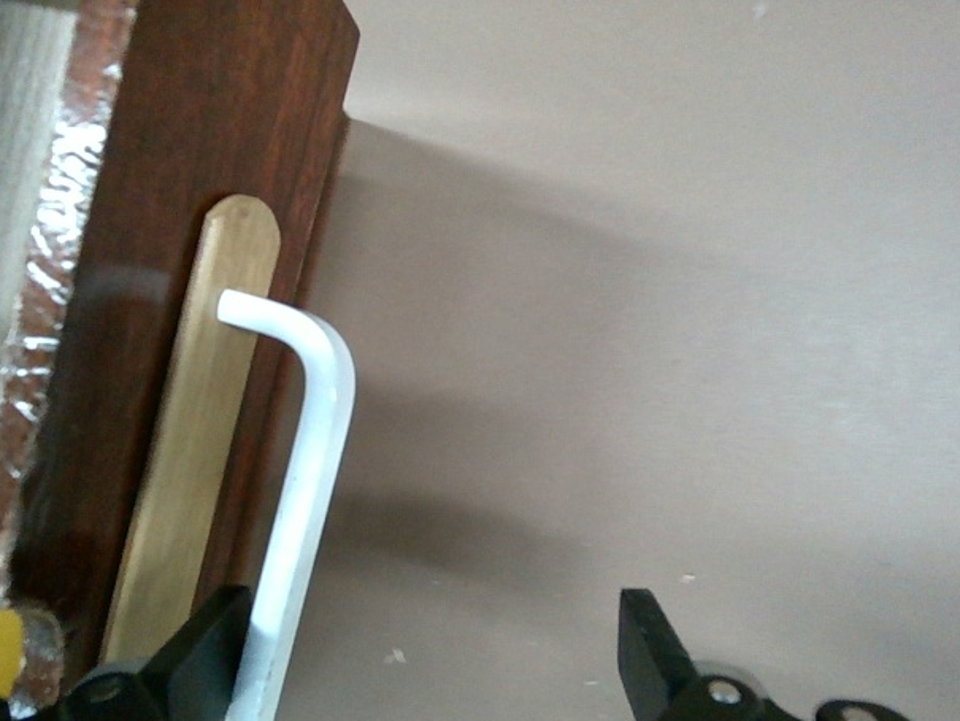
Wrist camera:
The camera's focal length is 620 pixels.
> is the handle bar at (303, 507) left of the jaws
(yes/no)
yes
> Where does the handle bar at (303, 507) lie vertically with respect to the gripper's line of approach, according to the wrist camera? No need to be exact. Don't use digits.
thirty-nine millimetres up
